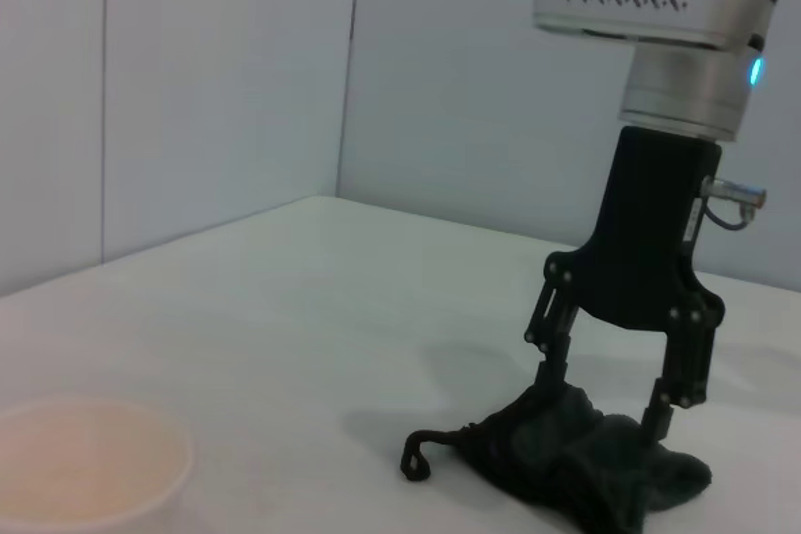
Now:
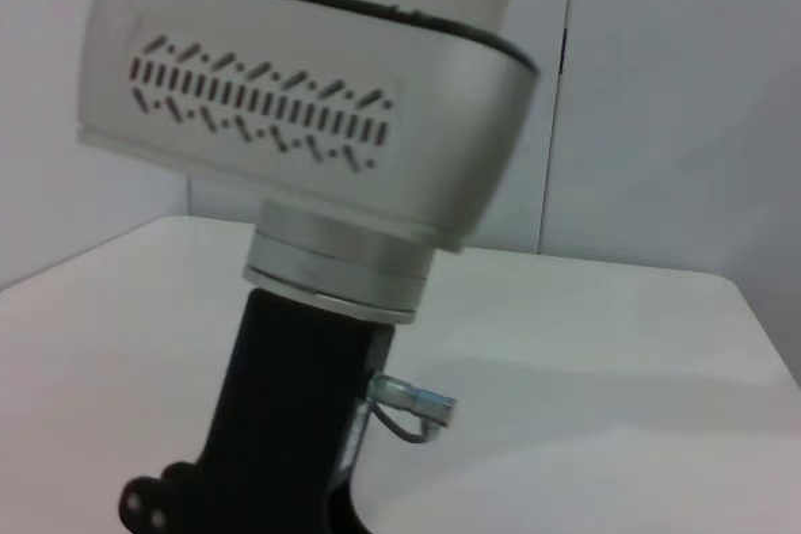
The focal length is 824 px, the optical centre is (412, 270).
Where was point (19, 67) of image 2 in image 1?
[211, 46]
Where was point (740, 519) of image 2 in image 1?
out of view
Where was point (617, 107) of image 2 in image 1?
[761, 126]
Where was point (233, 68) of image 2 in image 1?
moved
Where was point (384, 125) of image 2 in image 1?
moved
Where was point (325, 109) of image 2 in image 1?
moved
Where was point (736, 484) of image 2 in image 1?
out of view
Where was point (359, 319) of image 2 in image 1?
moved
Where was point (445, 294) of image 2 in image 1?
hidden
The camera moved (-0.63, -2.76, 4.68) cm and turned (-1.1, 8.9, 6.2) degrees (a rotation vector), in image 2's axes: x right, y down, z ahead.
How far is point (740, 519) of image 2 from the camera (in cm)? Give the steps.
Same point in image 1: out of view, so can't triangulate
Depth ~ 41.9 cm
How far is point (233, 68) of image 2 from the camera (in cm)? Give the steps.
Same point in image 1: it moved, so can't triangulate
Depth ~ 20.0 cm
